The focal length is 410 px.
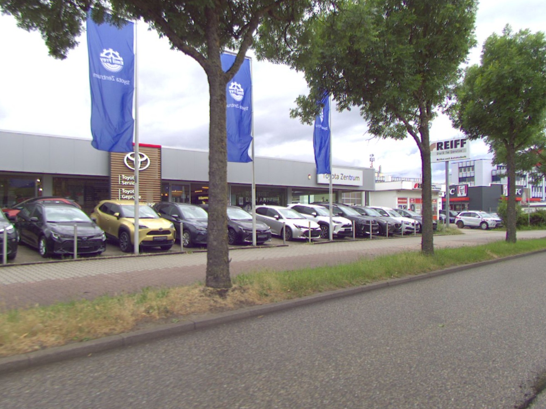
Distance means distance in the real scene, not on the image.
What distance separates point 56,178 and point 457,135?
25.5 metres

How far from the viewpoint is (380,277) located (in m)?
9.01

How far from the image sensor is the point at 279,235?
2013 cm

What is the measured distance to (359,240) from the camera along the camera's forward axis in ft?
65.0

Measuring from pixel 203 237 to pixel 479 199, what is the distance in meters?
67.6

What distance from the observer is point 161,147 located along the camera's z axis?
19450mm

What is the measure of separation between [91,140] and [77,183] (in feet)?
32.0

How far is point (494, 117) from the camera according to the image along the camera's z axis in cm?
1826

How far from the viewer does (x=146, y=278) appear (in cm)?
833

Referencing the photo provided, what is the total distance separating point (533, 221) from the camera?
40.0 m

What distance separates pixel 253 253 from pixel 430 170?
5700mm

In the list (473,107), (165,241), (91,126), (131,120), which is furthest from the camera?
(473,107)

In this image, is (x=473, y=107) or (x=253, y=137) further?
(x=473, y=107)

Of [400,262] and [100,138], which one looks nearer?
[400,262]

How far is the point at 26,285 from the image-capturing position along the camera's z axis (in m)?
7.11

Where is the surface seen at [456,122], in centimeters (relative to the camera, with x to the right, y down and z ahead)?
(813, -352, 1982)

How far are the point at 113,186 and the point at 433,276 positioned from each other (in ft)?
43.4

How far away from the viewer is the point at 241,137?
15.3 m

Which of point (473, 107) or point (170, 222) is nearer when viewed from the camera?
point (170, 222)

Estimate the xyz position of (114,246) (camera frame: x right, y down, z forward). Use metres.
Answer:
(-5.44, 1.40, 13.67)

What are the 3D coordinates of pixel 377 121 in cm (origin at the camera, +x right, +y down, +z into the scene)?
(330, -255, 1379)

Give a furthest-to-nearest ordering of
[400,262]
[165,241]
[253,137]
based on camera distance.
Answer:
1. [253,137]
2. [165,241]
3. [400,262]

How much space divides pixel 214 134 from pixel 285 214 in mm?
13015
